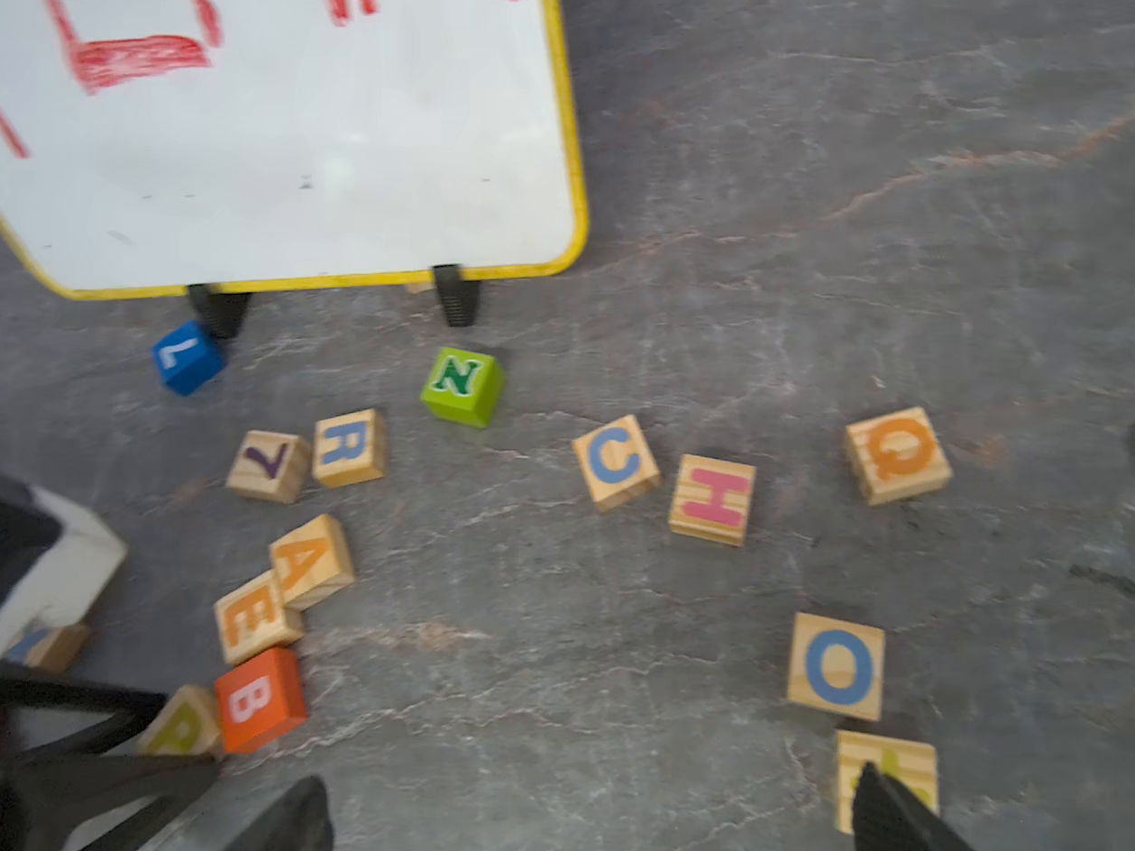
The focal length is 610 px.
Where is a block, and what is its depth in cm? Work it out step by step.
Location: (901, 467)
Edges: (854, 468), (938, 443)
Size in the image = sqrt((938 - 854)^2 + (468 - 443)^2) = 88 px
True size: about 3.3 cm
Depth = focal length * true size / size in the image = 610 * 3.3 / 88 = 22.9 cm
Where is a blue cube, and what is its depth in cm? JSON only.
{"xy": [185, 358], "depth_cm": 33.5}
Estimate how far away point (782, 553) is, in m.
0.247
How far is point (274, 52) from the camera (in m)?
0.258
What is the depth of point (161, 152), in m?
0.293
